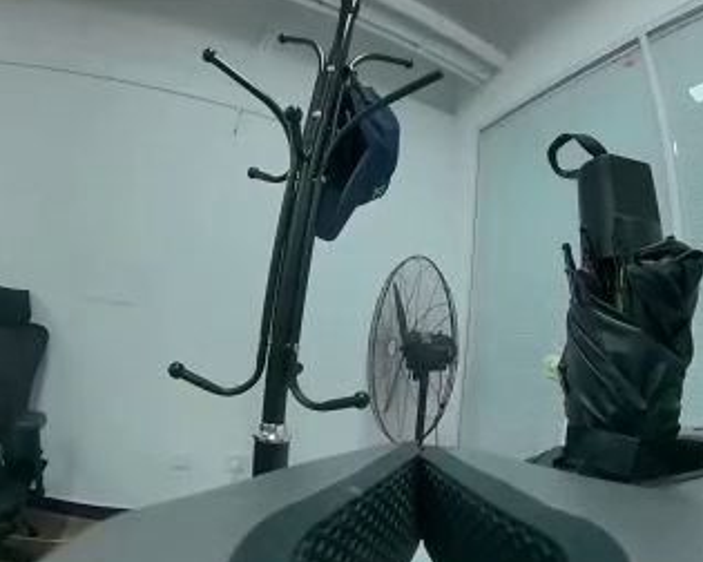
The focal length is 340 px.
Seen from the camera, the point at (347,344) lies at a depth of 1.85m.
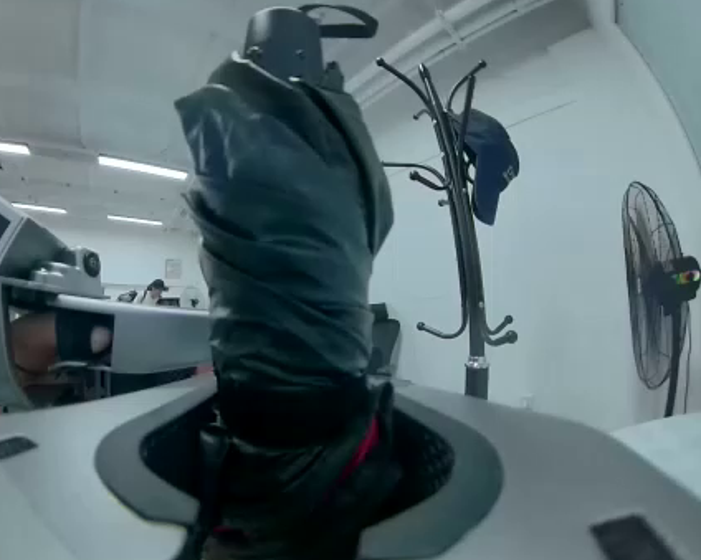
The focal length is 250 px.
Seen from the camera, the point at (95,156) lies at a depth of 2.27m.
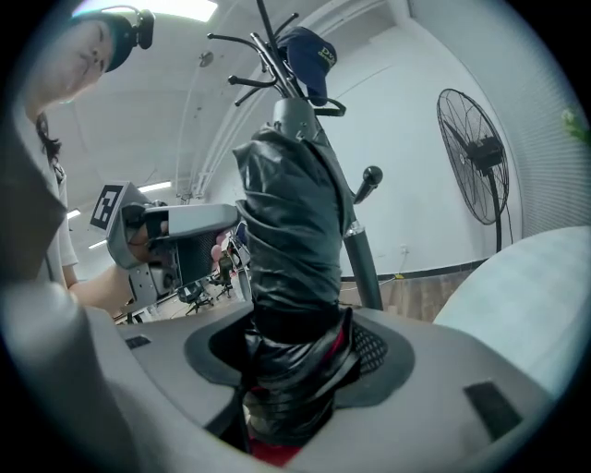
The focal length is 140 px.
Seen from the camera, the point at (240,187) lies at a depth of 2.90m.
